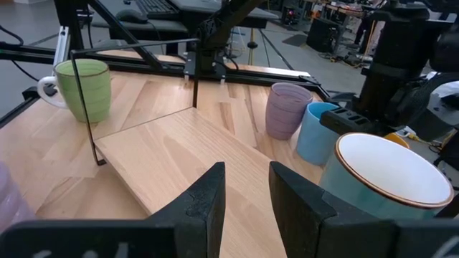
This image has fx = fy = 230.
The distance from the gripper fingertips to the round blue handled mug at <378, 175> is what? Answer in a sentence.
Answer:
The straight-line distance between the gripper tips and the round blue handled mug at <378, 175> is 14.7cm.
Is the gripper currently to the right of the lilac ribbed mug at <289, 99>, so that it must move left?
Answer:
No
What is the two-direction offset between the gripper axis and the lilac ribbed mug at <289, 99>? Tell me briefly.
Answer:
Move 10.7cm to the right and 4.7cm down.
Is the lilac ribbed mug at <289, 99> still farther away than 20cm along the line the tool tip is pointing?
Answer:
Yes
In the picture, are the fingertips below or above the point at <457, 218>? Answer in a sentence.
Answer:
In the picture, the fingertips are above the point at <457, 218>.
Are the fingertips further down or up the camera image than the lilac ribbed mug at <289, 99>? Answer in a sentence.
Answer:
The fingertips are further down in the camera image.
